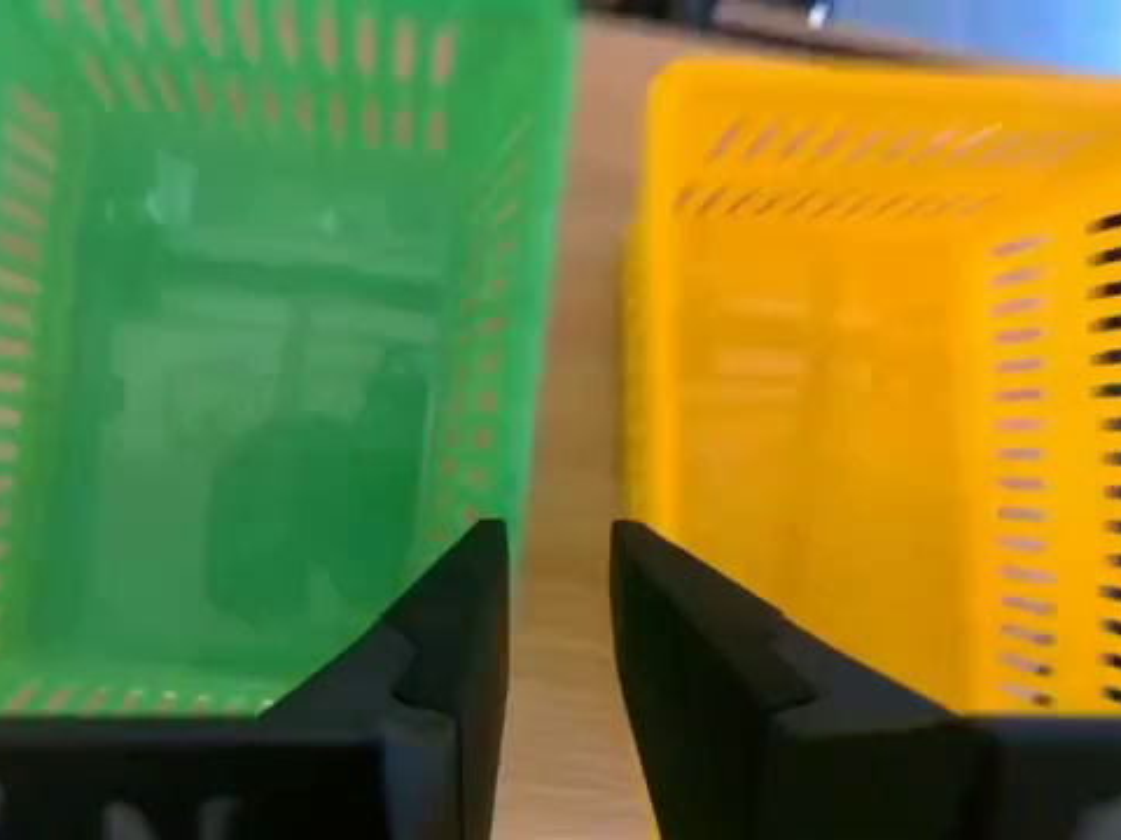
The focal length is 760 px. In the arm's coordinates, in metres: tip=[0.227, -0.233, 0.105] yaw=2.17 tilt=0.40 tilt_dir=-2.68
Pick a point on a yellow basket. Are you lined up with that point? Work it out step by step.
Yellow basket: at (872, 372)
Spot straight below the gripper: (523, 506)
Gap right in the picture: about 0.094 m
Gap up in the picture: about 0.035 m
Picture right, in the arm's axes = (cos(yaw), sin(yaw)) = (cos(2.17), sin(2.17)) = (-0.564, 0.826)
Picture up, in the arm's axes = (-sin(yaw), cos(yaw)) = (-0.826, -0.564)
Move = gap right * picture right + gap up * picture up = 0.094 * (-0.564, 0.826) + 0.035 * (-0.826, -0.564) = (-0.082, 0.058) m
New position = tip + move = (0.227, -0.233) + (-0.082, 0.058) = (0.145, -0.175) m
Distance to move = sqrt((-0.082)^2 + 0.058^2) = 0.100 m
Lined up (within 0.02 m)? 0.100 >= 0.02, so no
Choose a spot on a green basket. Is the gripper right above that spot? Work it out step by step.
Green basket: at (195, 351)
Spot straight below the gripper: (523, 506)
Gap right in the picture: about -0.078 m
Gap up in the picture: about 0.037 m
Picture right, in the arm's axes = (cos(yaw), sin(yaw)) = (cos(2.17), sin(2.17)) = (-0.564, 0.826)
Picture up, in the arm's axes = (-sin(yaw), cos(yaw)) = (-0.826, -0.564)
Move = gap right * picture right + gap up * picture up = -0.078 * (-0.564, 0.826) + 0.037 * (-0.826, -0.564) = (0.013, -0.085) m
New position = tip + move = (0.227, -0.233) + (0.013, -0.085) = (0.240, -0.318) m
Distance to move = sqrt(0.013^2 + (-0.085)^2) = 0.086 m
Lined up (within 0.02 m)? 0.086 >= 0.02, so no
